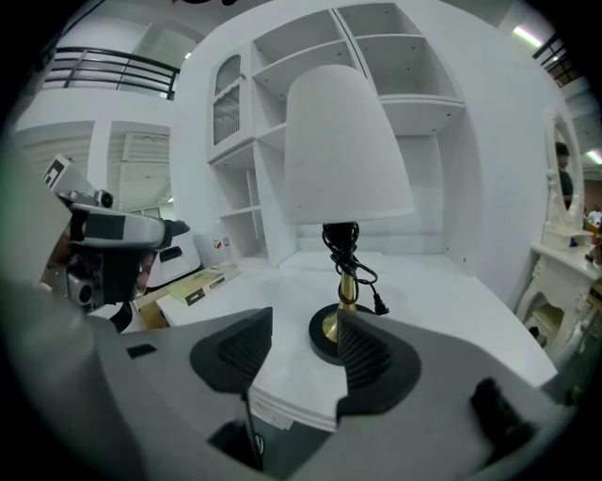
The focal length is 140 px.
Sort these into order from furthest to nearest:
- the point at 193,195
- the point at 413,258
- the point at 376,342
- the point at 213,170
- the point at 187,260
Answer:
1. the point at 193,195
2. the point at 187,260
3. the point at 213,170
4. the point at 413,258
5. the point at 376,342

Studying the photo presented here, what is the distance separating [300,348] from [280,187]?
0.584 m

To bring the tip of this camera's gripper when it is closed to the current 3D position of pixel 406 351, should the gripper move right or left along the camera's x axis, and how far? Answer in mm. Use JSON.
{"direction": "right", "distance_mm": 54}

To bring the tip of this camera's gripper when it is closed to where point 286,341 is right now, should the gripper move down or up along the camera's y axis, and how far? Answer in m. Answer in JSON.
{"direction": "down", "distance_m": 0.138}

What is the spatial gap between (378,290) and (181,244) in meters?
1.233

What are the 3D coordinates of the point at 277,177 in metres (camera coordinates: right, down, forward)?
(-0.107, -0.271, 0.583)

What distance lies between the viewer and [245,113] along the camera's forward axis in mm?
420

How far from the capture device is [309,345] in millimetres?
219

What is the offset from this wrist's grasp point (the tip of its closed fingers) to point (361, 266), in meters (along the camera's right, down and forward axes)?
(0.087, -0.017, 0.075)

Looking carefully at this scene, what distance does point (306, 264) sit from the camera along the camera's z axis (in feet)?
1.847

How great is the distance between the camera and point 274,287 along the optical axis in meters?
0.432

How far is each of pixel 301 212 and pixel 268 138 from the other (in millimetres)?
500

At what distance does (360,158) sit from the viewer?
10.1 cm

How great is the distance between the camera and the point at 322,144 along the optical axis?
0.364 ft

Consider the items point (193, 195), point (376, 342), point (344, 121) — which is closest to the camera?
point (376, 342)

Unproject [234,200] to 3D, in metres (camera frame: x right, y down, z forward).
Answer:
(-0.361, -0.207, 0.699)

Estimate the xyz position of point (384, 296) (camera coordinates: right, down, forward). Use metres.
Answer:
(0.205, 0.144, 0.315)

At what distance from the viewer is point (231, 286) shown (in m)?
0.458

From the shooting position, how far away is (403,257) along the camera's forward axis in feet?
1.656

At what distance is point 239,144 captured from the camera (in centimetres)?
46.5

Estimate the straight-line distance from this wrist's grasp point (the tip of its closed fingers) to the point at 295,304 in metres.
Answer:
0.257

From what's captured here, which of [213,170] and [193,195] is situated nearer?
[213,170]

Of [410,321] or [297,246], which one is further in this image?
[297,246]

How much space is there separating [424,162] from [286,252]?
0.737 m

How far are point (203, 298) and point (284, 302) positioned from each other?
0.897 ft

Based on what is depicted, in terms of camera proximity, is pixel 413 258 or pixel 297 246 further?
pixel 297 246

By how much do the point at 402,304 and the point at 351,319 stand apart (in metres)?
0.286
